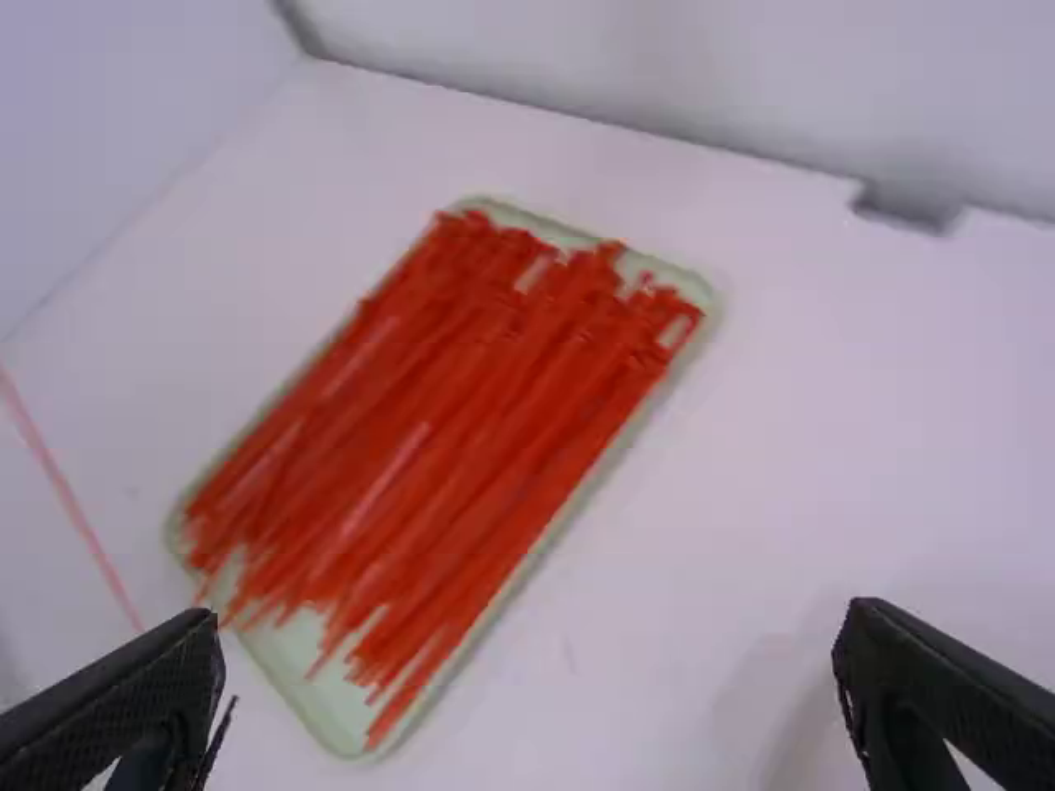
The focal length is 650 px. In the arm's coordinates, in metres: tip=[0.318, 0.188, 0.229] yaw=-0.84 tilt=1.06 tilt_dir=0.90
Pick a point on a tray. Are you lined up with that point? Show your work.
Tray: pixel (332, 701)
Spot straight below the gripper: (701, 765)
Error right in the picture ≈ -0.208 m
Error up in the picture ≈ 0.039 m
Picture right, in the arm's axes = (cos(yaw), sin(yaw)) = (cos(-0.84), sin(-0.84)) = (0.667, -0.745)
Picture up, in the arm's axes = (-sin(yaw), cos(yaw)) = (0.745, 0.667)
Move = error right · picture right + error up · picture up = -0.208 · (0.667, -0.745) + 0.039 · (0.745, 0.667) = (-0.110, 0.181) m
Goal = tip + move = (0.318, 0.188) + (-0.110, 0.181) = (0.208, 0.369) m
Length of the move = √((-0.110)² + 0.181²) = 0.212 m
Lined up (within 0.02 m)? 0.212 ≥ 0.02, so no
